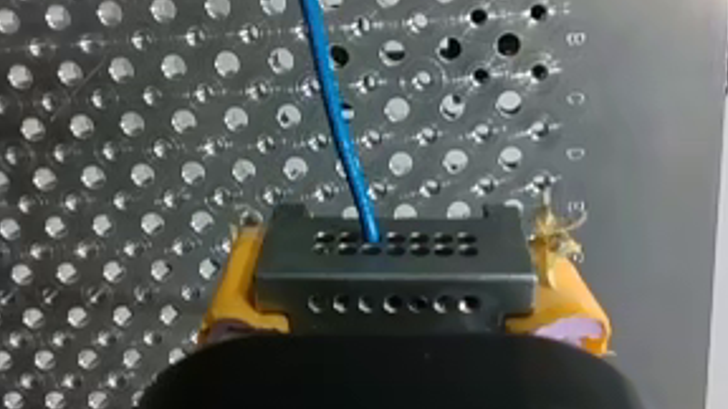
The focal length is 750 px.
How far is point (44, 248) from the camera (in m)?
0.313
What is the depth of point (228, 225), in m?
0.298
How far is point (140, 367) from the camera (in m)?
0.324
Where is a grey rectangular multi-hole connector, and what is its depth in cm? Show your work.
Pixel: (441, 278)
Edges: (259, 268), (532, 268)
Size in the image = 532 - 259 = 273 px
Physical size ≈ 4.2 cm
Depth = focal length * physical size / size in the image = 750 * 4.2 / 273 = 11.5 cm
